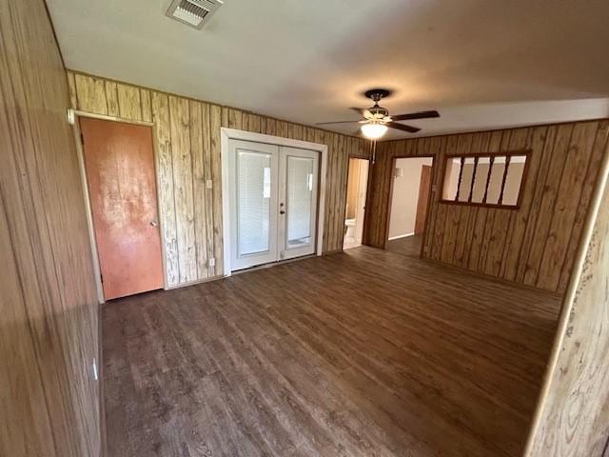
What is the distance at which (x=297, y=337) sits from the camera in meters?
2.41

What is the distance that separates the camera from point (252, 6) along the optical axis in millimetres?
1471

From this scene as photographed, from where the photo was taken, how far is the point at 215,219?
358 cm

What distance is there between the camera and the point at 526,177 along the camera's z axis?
3.85 m

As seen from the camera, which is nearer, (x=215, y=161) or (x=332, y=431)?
(x=332, y=431)

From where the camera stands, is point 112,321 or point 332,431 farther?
point 112,321

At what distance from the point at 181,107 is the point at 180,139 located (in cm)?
38

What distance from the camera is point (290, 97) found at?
297 centimetres

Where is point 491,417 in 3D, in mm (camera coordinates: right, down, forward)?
(1239, 1251, 1680)

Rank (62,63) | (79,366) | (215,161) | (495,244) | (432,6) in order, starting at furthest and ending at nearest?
(495,244) > (215,161) > (62,63) > (432,6) > (79,366)

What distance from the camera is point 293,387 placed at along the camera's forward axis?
1.83 m

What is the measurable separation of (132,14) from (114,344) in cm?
251

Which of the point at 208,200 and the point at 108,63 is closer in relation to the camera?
the point at 108,63

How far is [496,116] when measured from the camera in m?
3.33

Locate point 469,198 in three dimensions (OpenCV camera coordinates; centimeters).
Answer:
(291, -53, 447)

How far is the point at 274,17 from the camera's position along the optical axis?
5.13 feet

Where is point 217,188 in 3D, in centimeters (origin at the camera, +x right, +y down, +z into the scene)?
(-121, -55, 352)

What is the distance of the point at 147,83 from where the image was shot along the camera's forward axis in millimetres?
2691

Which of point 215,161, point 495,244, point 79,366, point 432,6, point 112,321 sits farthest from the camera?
point 495,244

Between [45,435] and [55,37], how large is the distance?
2.53 metres

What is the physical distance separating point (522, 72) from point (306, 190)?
127 inches

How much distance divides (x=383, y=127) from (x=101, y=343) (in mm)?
3406

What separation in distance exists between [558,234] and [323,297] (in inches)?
138
